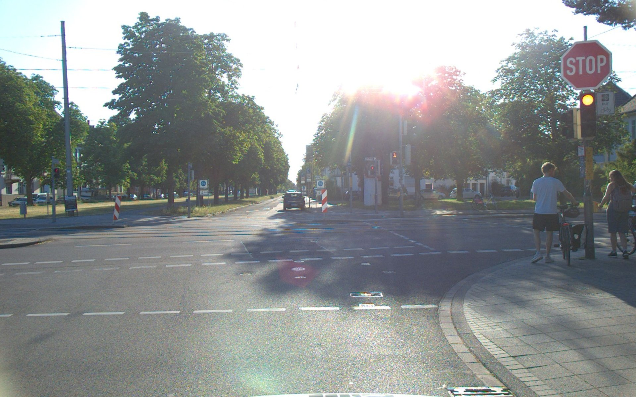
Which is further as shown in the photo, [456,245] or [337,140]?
[337,140]

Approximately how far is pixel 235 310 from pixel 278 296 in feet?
3.22

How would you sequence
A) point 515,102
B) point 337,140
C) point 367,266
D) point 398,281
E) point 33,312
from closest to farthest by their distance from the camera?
1. point 33,312
2. point 398,281
3. point 367,266
4. point 515,102
5. point 337,140

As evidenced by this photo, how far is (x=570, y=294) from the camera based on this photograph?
23.7 ft

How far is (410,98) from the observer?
109 feet

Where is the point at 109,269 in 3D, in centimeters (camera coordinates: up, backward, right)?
(-143, -1080, -432)

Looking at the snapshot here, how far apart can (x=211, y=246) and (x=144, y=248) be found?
174 cm

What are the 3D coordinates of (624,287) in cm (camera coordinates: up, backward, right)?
(-122, -739, 416)

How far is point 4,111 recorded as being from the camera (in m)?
55.3

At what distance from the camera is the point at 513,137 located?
3450cm

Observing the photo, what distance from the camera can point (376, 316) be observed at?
6.79 meters

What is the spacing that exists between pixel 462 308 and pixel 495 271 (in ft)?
10.6

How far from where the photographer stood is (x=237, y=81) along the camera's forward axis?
4902cm

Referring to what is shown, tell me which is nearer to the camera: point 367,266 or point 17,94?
point 367,266

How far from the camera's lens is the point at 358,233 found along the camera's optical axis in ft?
56.1

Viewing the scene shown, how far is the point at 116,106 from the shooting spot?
120 feet

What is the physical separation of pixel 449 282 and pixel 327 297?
7.80 ft

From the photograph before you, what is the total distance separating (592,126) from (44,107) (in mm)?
60582

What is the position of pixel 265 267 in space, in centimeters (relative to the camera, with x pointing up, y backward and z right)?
(-137, -1061, -114)

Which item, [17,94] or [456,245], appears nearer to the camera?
[456,245]

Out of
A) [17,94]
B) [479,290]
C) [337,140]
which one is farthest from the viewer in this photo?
[17,94]

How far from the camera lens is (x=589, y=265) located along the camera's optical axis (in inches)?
375

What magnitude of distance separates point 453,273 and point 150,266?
239 inches
